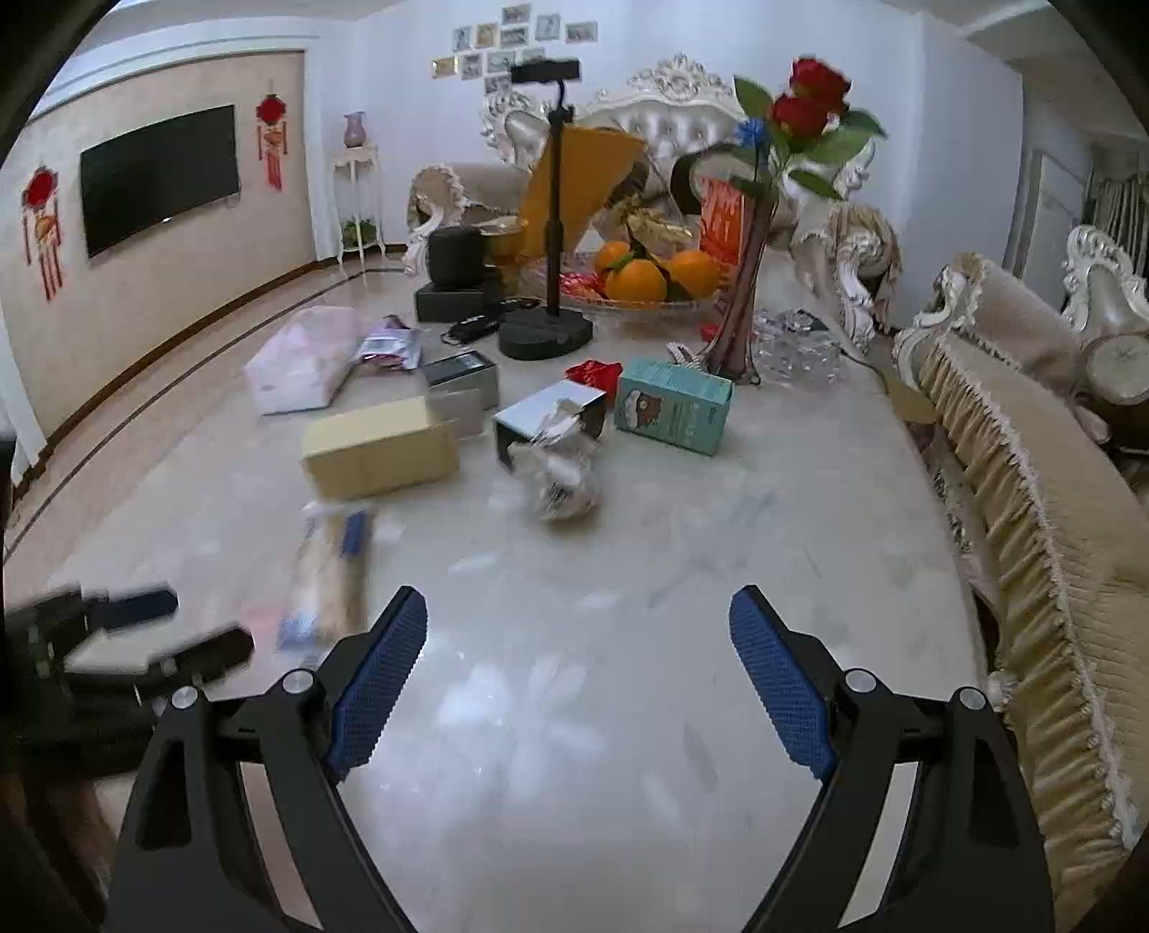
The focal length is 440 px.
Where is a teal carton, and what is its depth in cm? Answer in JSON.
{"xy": [668, 402], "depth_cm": 33.1}
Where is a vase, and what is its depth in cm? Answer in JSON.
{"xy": [352, 137], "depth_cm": 230.9}
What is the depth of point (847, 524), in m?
0.286
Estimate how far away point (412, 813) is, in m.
0.140
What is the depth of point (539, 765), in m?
0.165
